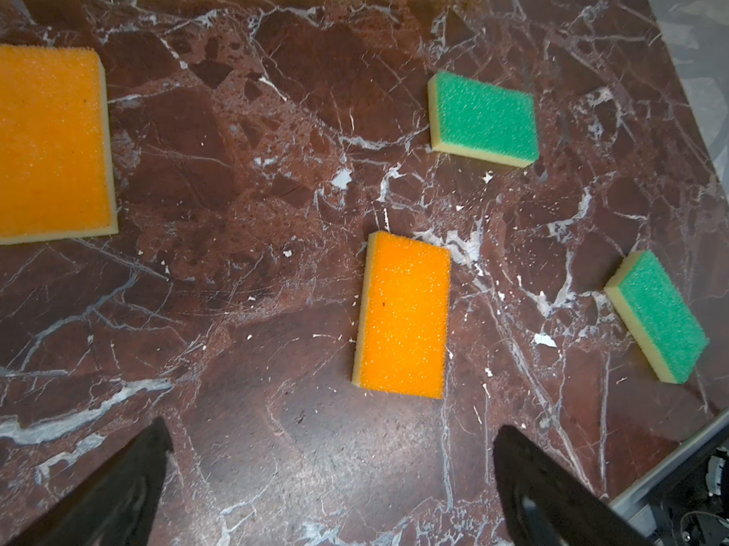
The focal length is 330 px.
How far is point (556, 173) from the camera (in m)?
0.369
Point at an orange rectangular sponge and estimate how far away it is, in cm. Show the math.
Pixel: (41, 193)
Opposite edges: (26, 46), (44, 240)
Size in the image = √((44 - 26)² + (240 - 46)²) = 195 px
Real size ≈ 11.8 cm
Depth = focal length × real size / size in the image = 330 × 11.8 / 195 = 20.0 cm
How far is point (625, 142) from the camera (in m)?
0.419
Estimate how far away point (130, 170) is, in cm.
23.6
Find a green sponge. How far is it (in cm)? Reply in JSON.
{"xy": [667, 332], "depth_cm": 34.9}
